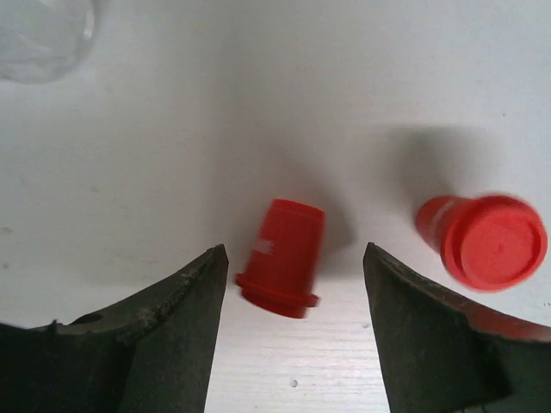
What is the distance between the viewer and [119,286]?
16.0cm

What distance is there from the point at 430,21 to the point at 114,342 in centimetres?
16.8

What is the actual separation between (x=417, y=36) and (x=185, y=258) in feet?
0.476

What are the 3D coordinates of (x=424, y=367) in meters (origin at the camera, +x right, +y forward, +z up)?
(0.035, 0.079, -0.038)

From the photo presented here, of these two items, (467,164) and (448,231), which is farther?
(467,164)

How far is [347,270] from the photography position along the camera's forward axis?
0.159m

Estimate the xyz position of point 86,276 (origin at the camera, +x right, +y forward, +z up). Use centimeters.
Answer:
(-9.0, 15.9, -3.3)

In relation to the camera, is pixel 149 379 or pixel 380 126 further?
pixel 380 126

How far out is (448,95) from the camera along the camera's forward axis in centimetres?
15.0

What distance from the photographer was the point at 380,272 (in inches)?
4.49

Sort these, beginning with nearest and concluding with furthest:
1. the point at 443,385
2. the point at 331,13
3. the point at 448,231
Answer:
the point at 443,385 < the point at 448,231 < the point at 331,13

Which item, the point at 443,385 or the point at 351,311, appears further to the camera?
the point at 351,311

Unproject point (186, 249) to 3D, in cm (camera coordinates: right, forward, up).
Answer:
(-4.2, 15.8, -2.0)

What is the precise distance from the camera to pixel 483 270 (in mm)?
115

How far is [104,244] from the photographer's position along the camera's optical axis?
0.157 m

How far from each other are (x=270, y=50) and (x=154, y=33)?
52 mm

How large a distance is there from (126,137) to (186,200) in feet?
0.128

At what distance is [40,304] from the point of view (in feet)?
0.527

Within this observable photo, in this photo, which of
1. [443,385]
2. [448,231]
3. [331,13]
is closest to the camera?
[443,385]

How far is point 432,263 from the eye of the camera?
0.520 ft

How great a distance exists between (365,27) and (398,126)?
0.151 feet

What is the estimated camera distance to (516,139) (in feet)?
0.498

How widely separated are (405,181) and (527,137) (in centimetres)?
5.9
